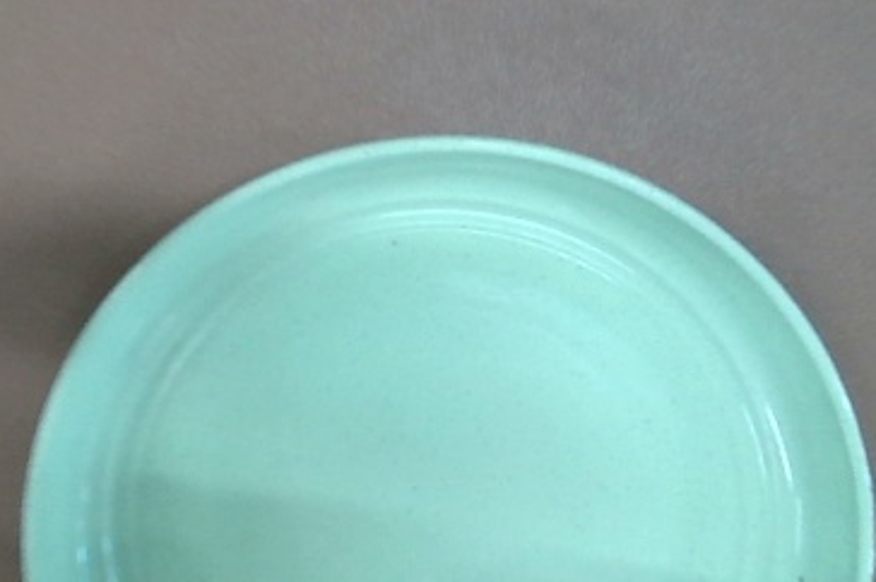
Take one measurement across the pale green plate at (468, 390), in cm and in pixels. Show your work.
Physical size ≈ 18.7 cm
Edges: (57, 382), (873, 524)
Size in pixels = √((873 - 57)² + (524 - 382)²) = 828 px
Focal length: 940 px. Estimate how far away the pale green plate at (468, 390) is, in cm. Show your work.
Depth = focal length · physical size / size in pixels = 940 · 18.7 / 828 = 21.2 cm
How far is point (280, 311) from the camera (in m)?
0.23
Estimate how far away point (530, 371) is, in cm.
22.9
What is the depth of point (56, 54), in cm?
22.5
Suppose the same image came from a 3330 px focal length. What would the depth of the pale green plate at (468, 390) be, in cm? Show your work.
Depth = focal length · physical size / size in pixels = 3330 · 18.7 / 828 = 75.2 cm
